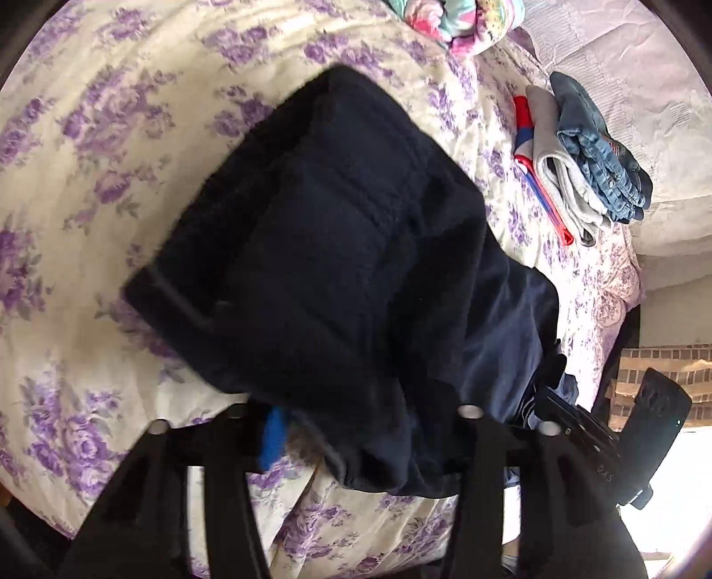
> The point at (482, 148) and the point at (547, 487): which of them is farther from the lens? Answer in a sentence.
The point at (482, 148) is the farther one.
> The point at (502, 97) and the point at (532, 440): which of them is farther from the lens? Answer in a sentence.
The point at (502, 97) is the farther one.
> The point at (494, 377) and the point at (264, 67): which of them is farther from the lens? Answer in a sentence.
The point at (494, 377) is the farther one.
